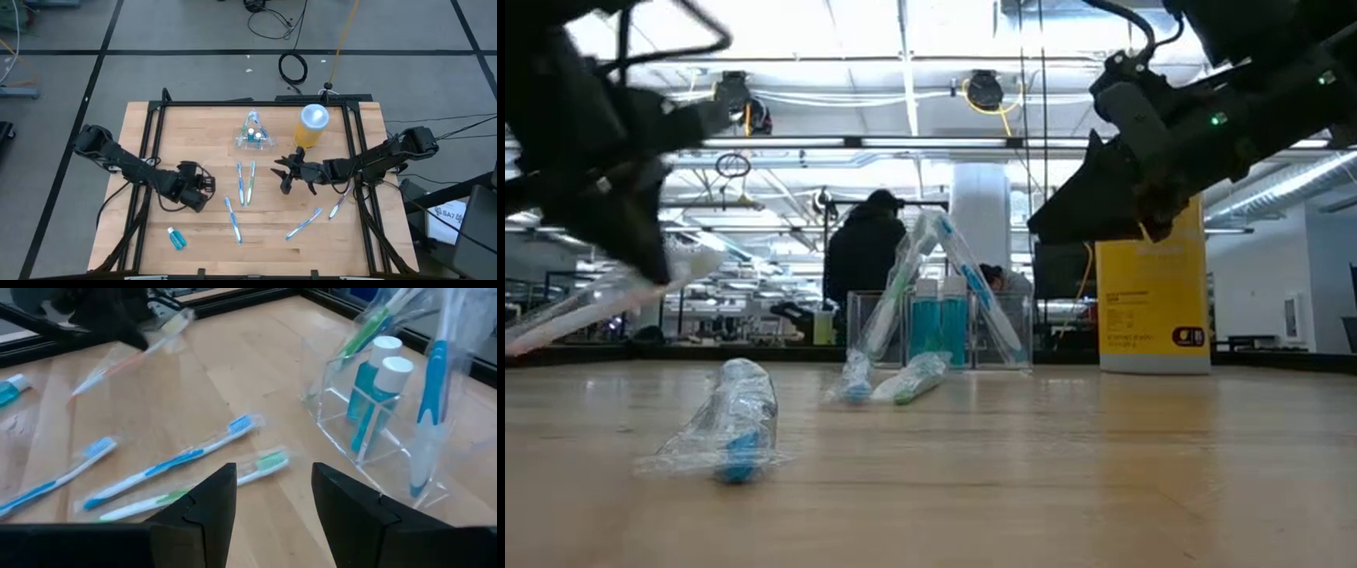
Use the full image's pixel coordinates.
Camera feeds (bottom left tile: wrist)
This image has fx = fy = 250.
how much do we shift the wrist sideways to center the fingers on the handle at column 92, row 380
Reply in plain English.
The side offset from the fingertips to the handle at column 92, row 380 works out to 10.2 in to the left.
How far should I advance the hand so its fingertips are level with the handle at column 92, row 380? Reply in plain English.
Measured along the approach axis, the fingertips are short of the handle at column 92, row 380 by 11.8 in.
